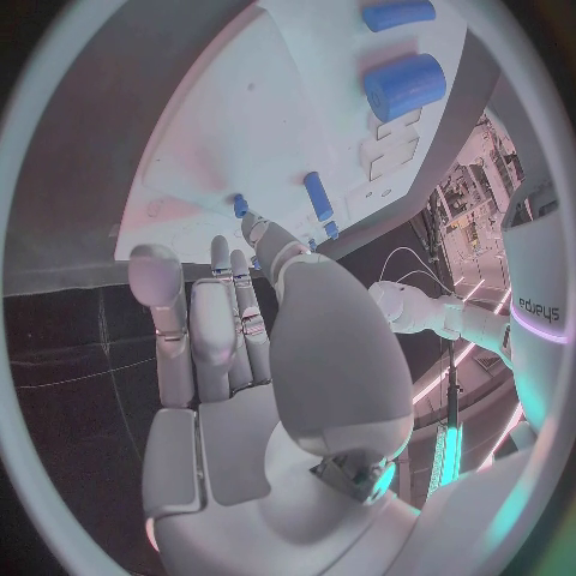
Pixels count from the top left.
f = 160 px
How far does the surface at 207,226 lie from the point of view of this shot?
A. 35 centimeters
B. 146 centimeters
C. 17 centimeters
D. 72 centimeters
=> C
Where along the depth axis is the surface at 385,127, counting from the camera?
A. 10 centimeters
B. 16 centimeters
=> A
Which of these two is further from the camera: the surface at 305,198, the surface at 307,214?
A. the surface at 307,214
B. the surface at 305,198
=> A
How distant is the surface at 385,127 from the surface at 411,227?
A. 75 centimeters
B. 19 centimeters
C. 38 centimeters
D. 10 centimeters
=> A
Estimate the real-world distance between the surface at 324,165 and the surface at 299,148.
A. 4 centimeters
B. 8 centimeters
C. 25 centimeters
D. 14 centimeters
=> A
